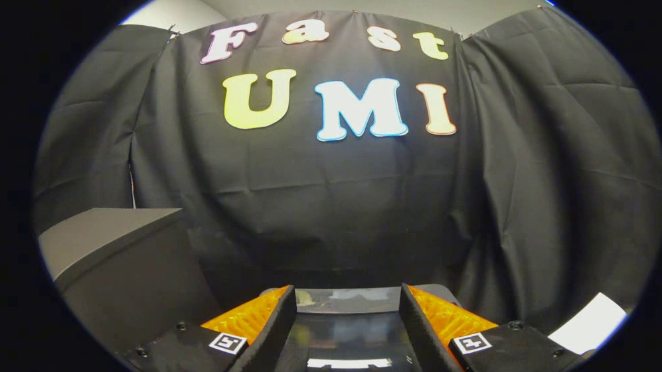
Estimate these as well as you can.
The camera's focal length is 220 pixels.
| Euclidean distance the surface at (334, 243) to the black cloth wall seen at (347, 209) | 167 mm |
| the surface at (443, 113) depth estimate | 865 mm |
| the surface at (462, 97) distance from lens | 880 mm |
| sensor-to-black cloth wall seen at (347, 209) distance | 844 mm |
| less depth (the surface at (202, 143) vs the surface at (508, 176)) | the surface at (508, 176) |
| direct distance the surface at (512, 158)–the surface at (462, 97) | 452 mm |
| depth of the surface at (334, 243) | 847 mm |
